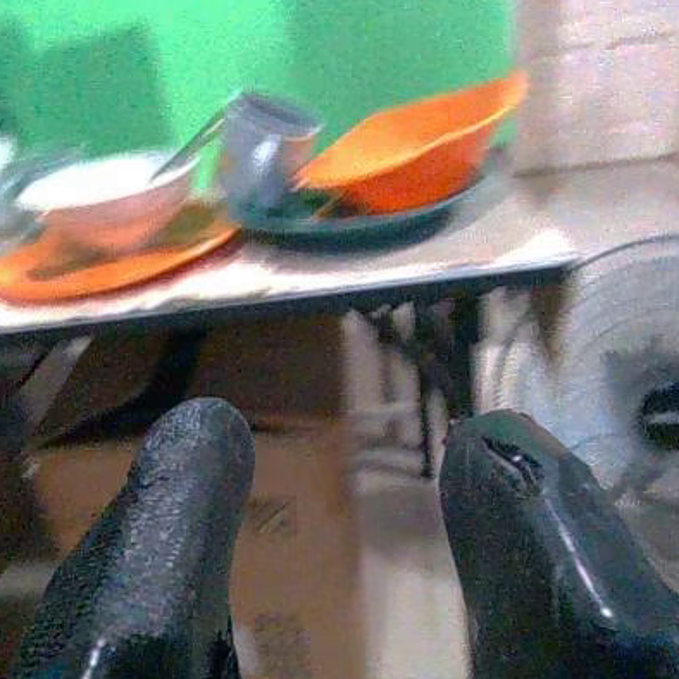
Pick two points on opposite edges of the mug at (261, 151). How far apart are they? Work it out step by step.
Physical size ≈ 7.2 cm
Endpoints: (223, 143), (306, 162)
Apparent size = √((306 − 223)² + (162 − 143)²) = 85 px
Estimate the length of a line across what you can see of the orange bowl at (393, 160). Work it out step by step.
Physical size ≈ 15.3 cm
Endpoints: (304, 187), (493, 132)
Apparent size = √((493 − 304)² + (187 − 132)²) = 197 px
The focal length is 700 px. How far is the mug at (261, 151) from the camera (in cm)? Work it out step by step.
Distance = focal length × physical size ÷ apparent size = 700 × 7.2 ÷ 85 = 59.3 cm
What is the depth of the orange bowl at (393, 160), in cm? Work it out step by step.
Distance = focal length × physical size ÷ apparent size = 700 × 15.3 ÷ 197 = 54.4 cm
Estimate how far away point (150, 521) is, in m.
0.065
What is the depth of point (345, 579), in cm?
79.3
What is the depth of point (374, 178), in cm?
54.2
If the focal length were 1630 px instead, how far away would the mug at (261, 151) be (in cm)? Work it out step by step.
Distance = focal length × physical size ÷ apparent size = 1630 × 7.2 ÷ 85 = 138.1 cm
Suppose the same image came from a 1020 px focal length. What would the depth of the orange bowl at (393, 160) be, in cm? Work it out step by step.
Distance = focal length × physical size ÷ apparent size = 1020 × 15.3 ÷ 197 = 79.2 cm
